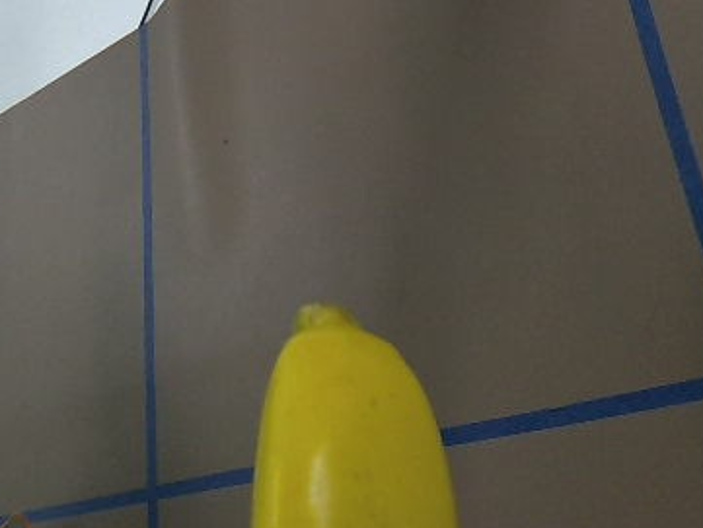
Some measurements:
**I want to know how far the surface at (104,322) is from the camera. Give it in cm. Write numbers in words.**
seventy-three centimetres

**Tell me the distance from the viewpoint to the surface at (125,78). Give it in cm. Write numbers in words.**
seventy-nine centimetres

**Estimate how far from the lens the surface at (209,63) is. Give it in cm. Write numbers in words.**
seventy-two centimetres

